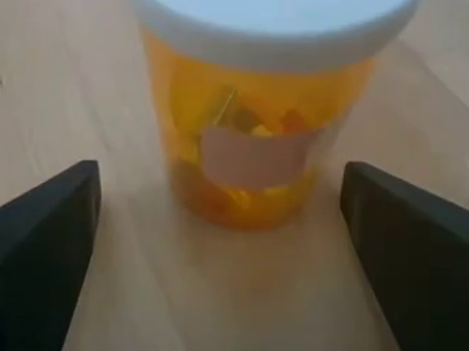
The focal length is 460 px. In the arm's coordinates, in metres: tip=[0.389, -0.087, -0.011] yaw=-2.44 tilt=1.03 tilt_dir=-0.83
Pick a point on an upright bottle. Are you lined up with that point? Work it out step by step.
Upright bottle: at (271, 28)
Going straight down, the gripper lands at: (225, 190)
Offset right in the picture ≈ 0.003 m
Offset up in the picture ≈ -0.012 m (as if seen from straight overhead; perspective puts the point's pixel above the landing spot)
Picture right, in the arm's axes = (cos(yaw), sin(yaw)) = (cos(-2.44), sin(-2.44)) = (-0.764, -0.645)
Picture up, in the arm's axes = (-sin(yaw), cos(yaw)) = (0.645, -0.764)
Move = offset right × picture right + offset up × picture up = 0.003 × (-0.764, -0.645) + (-0.012) × (0.645, -0.764) = (-0.010, 0.007) m
Goal = tip + move = (0.389, -0.087) + (-0.010, 0.007) = (0.379, -0.080) m
Distance to move = √((-0.010)² + 0.007²) = 0.012 m
Lined up (within 0.02 m)? 0.012 < 0.02, so yes
